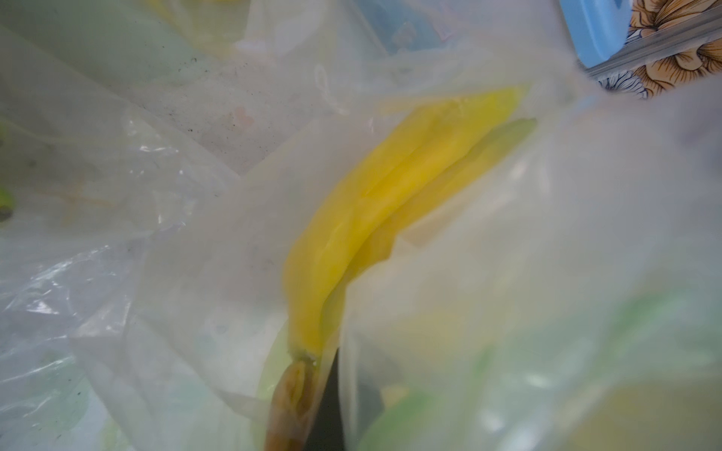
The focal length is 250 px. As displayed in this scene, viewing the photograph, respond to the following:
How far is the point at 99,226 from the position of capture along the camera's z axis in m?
0.16

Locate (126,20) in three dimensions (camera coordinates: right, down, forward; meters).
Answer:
(-0.152, -0.124, 0.169)

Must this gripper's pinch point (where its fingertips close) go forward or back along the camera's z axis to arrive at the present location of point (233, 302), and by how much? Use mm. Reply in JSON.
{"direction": "forward", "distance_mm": 104}

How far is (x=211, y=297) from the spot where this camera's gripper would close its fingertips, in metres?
0.14

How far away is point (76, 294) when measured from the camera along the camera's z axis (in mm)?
152

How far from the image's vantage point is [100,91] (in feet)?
0.53

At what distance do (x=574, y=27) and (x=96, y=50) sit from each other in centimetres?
31.3

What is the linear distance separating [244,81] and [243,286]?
157mm

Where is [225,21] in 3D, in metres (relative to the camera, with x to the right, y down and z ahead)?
(-0.102, -0.147, 0.203)

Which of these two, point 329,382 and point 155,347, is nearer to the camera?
point 329,382

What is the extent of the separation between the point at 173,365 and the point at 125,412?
3.3cm

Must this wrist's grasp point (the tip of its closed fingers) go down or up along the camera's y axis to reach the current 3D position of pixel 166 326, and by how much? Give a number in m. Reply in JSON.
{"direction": "down", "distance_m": 0.020}

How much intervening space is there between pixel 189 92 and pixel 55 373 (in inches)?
7.26

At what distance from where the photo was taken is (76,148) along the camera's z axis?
6.08 inches

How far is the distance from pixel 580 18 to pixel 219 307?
1.029 ft

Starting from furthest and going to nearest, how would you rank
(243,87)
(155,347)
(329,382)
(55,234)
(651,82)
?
(651,82) → (243,87) → (155,347) → (55,234) → (329,382)

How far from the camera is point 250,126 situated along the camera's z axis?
210 mm

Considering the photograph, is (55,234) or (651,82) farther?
(651,82)

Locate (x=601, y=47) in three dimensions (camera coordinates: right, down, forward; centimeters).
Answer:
(17.2, -11.1, 17.4)

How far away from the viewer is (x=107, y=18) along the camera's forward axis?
0.538ft

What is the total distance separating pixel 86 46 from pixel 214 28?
0.265 ft

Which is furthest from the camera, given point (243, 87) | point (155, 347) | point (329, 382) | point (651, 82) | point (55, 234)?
point (651, 82)

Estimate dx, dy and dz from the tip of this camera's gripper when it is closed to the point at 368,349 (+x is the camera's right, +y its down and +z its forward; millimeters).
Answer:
(6, -4, 0)

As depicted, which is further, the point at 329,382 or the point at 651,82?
the point at 651,82

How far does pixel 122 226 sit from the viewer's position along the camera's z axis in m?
0.17

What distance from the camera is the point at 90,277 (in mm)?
156

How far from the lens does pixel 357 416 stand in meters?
0.06
